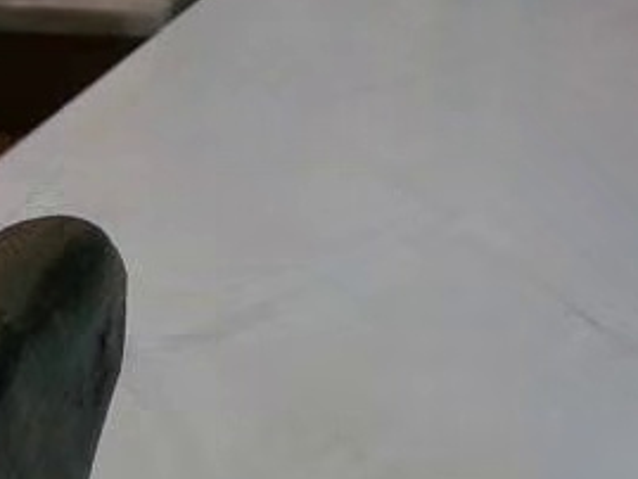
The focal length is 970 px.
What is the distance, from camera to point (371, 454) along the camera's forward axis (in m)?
0.206

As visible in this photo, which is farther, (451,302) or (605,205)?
(605,205)

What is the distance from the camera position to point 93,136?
1.181 ft

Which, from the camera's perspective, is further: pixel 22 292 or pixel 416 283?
pixel 416 283

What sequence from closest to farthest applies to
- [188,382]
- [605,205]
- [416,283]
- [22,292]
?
[22,292] → [188,382] → [416,283] → [605,205]

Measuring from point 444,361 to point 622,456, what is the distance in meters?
0.049

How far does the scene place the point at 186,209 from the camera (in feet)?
1.003

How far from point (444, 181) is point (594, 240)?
0.057m

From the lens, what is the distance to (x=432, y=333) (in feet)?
0.799

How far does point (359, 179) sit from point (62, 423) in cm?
24.2

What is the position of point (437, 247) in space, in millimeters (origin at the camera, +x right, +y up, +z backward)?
(35, -2, -280)

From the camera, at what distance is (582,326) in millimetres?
244

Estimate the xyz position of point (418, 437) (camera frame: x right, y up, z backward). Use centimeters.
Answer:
(2.2, -4.3, -21.0)

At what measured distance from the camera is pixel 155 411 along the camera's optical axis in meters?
0.220

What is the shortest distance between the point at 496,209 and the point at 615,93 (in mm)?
115

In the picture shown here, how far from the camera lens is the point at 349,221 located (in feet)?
0.965

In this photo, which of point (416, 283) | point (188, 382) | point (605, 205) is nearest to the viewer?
point (188, 382)

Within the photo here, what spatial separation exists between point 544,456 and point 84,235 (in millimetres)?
137

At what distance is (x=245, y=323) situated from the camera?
9.79 inches

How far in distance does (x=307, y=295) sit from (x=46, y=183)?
0.113m

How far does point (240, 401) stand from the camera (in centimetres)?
22.2

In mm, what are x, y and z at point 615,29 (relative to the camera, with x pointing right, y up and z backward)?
(143, 101, -454)
